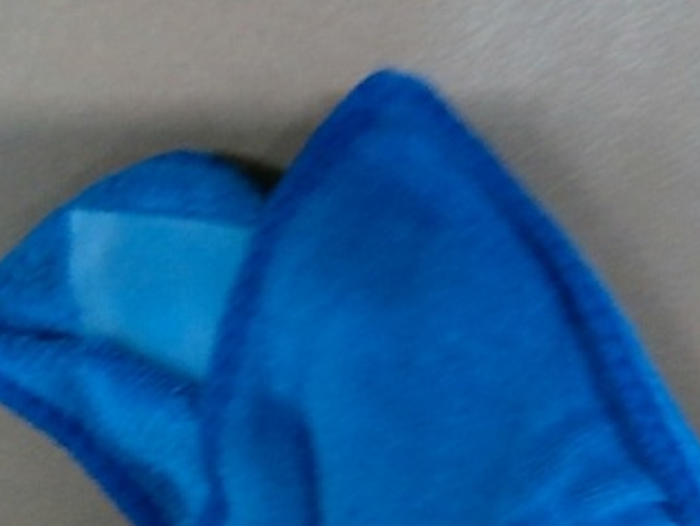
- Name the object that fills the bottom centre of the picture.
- A blue cloth
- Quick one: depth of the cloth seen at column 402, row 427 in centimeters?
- 12.8 centimeters
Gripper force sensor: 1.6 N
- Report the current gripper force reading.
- 1.6 N
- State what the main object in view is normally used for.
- Wiping or drying things
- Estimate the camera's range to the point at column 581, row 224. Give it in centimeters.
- 14.1 centimeters
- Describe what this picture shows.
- A blurry close-up shows a folded blue cloth with a pointed corner and a lighter blue patch, lying on a plain greyish-beige surface.
